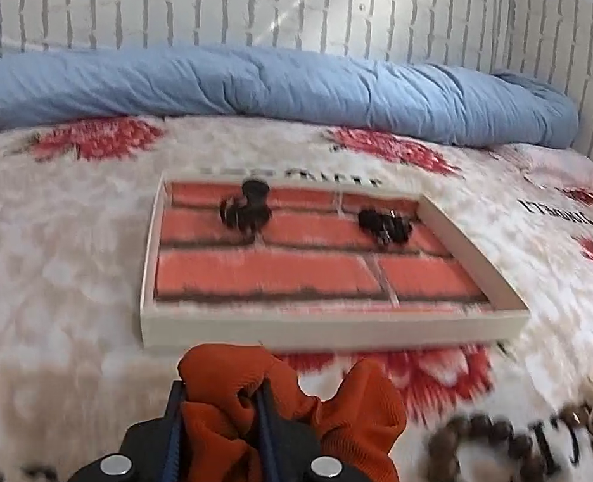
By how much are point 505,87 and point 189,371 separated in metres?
1.198

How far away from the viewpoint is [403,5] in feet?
3.866

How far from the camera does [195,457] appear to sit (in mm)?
81

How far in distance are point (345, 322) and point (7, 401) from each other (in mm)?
226

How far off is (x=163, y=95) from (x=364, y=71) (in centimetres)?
50.1

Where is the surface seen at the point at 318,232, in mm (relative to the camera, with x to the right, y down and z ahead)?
(23, -10, 420)

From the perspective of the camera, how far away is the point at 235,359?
0.367 ft

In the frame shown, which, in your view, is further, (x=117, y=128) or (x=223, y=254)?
(x=117, y=128)

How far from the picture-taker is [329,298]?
1.062 ft

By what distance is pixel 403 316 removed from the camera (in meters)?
0.270

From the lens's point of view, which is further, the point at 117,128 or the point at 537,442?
the point at 117,128

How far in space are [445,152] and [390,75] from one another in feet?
0.817

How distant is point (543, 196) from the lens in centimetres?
79.1

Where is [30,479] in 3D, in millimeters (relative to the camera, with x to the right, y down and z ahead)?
(-135, 123, 141)

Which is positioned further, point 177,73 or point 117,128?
point 177,73

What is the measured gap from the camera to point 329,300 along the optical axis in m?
0.322

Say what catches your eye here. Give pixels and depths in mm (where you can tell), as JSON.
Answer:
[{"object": "brick-patterned tray", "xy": [320, 329], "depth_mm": 257}, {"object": "wooden bead bracelet", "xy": [500, 463]}, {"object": "orange scrunchie", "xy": [239, 463], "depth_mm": 82}]

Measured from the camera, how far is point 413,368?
0.898ft
